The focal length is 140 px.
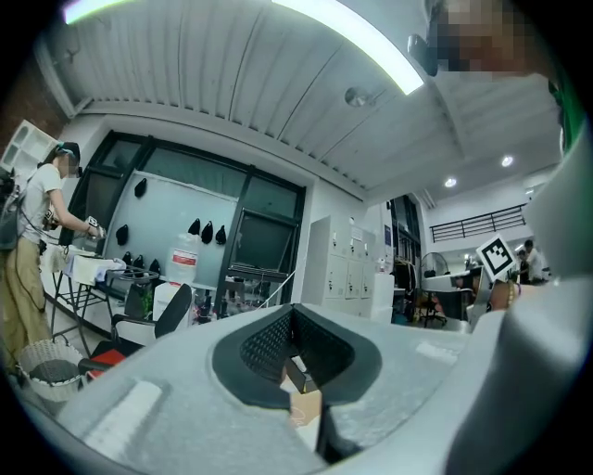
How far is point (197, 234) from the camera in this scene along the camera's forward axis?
154.0cm

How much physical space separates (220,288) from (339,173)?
2553mm

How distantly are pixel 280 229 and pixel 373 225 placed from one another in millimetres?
1981

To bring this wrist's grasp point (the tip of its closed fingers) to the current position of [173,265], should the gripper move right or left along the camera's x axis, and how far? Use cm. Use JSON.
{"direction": "left", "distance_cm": 99.2}

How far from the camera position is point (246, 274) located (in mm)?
1700

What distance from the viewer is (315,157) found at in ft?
6.711

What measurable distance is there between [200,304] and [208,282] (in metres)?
0.329

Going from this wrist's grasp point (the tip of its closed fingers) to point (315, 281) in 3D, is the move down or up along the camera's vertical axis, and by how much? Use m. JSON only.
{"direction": "down", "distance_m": 0.458}

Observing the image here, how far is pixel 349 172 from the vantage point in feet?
7.331

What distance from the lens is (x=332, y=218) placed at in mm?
1548

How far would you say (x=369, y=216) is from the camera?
2680 mm

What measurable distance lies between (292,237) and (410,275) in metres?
2.944

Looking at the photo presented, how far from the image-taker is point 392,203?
403.8 centimetres

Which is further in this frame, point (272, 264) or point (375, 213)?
point (375, 213)

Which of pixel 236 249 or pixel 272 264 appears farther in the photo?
pixel 272 264

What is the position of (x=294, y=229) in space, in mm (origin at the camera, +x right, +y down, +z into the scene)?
(18, -92, 2153)

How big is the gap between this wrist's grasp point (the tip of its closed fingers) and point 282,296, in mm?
2130

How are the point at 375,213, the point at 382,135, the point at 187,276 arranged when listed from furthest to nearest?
the point at 375,213 → the point at 382,135 → the point at 187,276

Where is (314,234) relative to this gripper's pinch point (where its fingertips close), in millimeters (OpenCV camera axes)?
(266, -70, 1654)

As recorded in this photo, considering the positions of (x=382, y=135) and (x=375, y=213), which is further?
(x=375, y=213)

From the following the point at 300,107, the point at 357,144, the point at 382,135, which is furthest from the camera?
the point at 357,144

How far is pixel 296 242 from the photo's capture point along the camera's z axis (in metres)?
2.082

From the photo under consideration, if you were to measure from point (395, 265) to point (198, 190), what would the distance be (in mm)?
4111

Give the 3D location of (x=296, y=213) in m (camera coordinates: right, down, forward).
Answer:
(0.050, -0.365, 2.325)

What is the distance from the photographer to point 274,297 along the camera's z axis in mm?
2077

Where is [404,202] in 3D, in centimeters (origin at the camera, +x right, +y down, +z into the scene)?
(469.9, -138.8, 493.0)

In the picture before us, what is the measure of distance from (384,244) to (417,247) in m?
3.773
